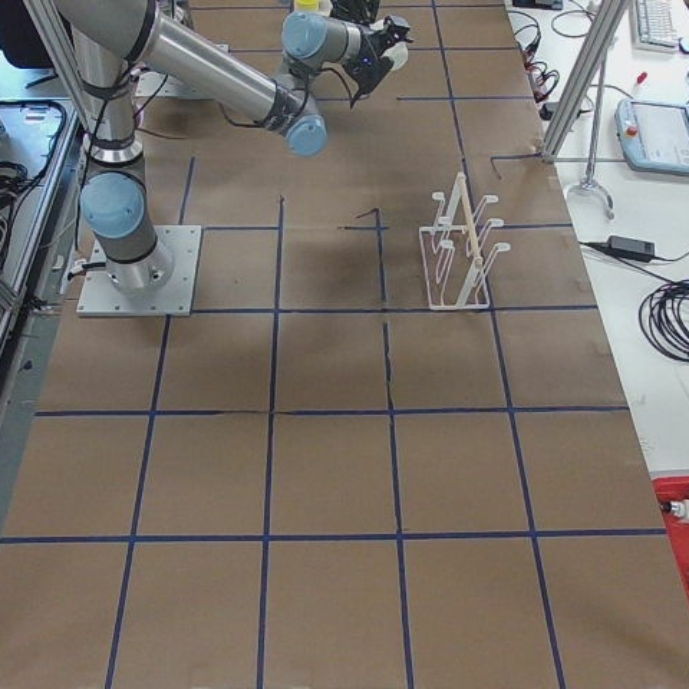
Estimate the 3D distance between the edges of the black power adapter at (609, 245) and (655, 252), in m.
0.113
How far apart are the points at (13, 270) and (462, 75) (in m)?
1.764
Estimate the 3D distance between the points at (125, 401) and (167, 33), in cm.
67.3
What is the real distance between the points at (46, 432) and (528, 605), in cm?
94.1
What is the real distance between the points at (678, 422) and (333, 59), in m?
1.025
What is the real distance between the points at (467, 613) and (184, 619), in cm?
47.1
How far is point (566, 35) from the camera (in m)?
1.808
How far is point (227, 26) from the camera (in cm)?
171.6
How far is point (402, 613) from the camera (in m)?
0.884
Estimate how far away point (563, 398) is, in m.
1.068
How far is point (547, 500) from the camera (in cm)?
97.2
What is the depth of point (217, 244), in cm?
127.2
